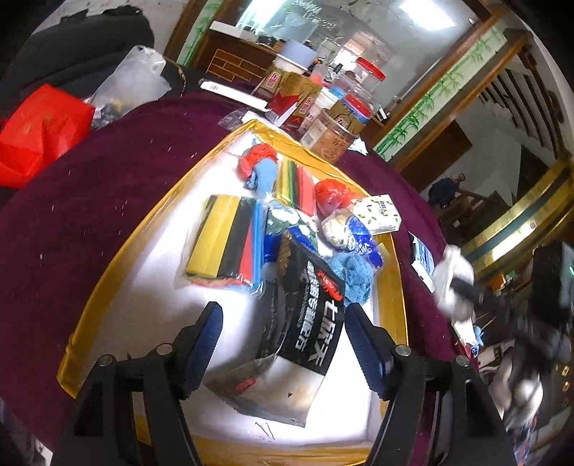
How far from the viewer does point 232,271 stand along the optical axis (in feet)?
0.452

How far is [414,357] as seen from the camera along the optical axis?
6.6 centimetres

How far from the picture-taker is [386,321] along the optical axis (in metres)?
0.206

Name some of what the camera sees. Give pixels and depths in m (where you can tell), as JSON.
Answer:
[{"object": "striped sponge pack", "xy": [226, 244], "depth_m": 0.148}, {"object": "black foil pouch", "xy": [309, 323], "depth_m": 0.121}, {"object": "red bag", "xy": [40, 133]}, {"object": "blue cloth", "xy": [353, 276], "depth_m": 0.184}, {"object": "gold-rimmed white tray", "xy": [122, 254], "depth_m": 0.089}]

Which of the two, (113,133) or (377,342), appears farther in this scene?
(113,133)

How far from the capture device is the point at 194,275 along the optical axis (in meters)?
0.130

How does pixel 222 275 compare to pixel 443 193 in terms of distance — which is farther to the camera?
pixel 443 193

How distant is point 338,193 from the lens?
0.848 feet

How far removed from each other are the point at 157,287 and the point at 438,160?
5.276m

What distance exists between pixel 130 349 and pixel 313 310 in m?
0.112

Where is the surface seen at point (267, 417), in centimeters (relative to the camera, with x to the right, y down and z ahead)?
(-0.9, 9.8, 9.9)

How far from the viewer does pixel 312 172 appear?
0.289 metres

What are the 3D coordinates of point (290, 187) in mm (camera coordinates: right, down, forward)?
(8, -66, 238)

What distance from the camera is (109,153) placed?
14.7 cm

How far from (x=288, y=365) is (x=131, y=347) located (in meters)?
0.089

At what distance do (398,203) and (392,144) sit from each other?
99.8cm

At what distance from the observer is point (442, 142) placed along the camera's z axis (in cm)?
335.5
